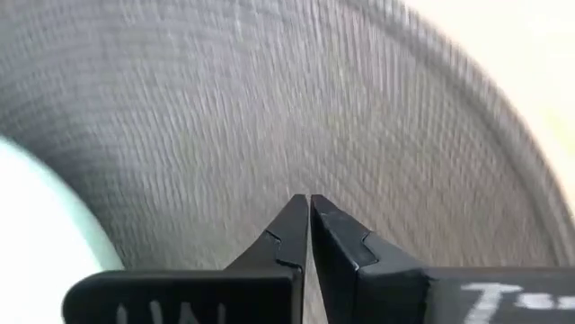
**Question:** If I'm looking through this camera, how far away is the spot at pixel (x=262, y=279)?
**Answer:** The spot at pixel (x=262, y=279) appears at a camera distance of 36 millimetres.

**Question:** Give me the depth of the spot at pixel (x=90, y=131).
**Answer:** The depth at the spot at pixel (x=90, y=131) is 129 millimetres.

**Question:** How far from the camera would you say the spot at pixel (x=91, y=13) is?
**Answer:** The estimated depth of the spot at pixel (x=91, y=13) from the camera is 127 millimetres.

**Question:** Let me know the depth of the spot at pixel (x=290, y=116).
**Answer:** From where the picture was taken, the spot at pixel (x=290, y=116) is about 123 millimetres away.

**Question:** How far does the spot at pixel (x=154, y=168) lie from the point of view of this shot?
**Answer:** Measured from the camera, the spot at pixel (x=154, y=168) is 129 millimetres away.

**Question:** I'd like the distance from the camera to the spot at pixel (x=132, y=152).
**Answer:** The depth of the spot at pixel (x=132, y=152) is 130 millimetres.

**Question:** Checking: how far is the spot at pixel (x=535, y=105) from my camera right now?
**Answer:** Relative to the camera, the spot at pixel (x=535, y=105) sits at a depth of 111 millimetres.

